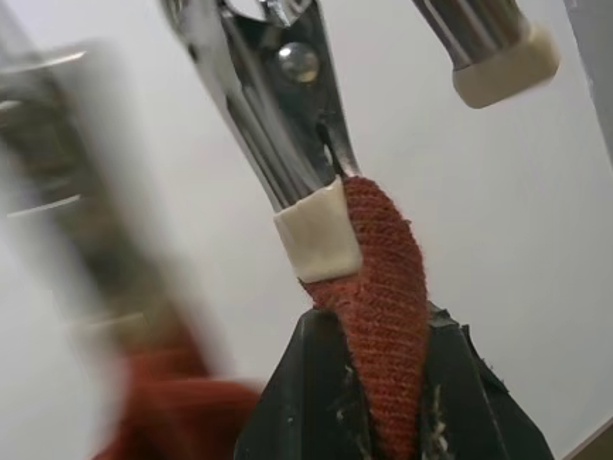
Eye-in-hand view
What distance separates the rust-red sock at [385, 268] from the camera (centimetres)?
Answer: ~7.5 centimetres
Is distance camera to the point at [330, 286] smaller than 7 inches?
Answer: yes
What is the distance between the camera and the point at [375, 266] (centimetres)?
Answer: ~7.5 centimetres
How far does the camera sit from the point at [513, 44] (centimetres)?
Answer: ~13.2 centimetres
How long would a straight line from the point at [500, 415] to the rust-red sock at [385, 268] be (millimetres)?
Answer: ~24 millimetres
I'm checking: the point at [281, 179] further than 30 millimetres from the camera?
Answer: yes
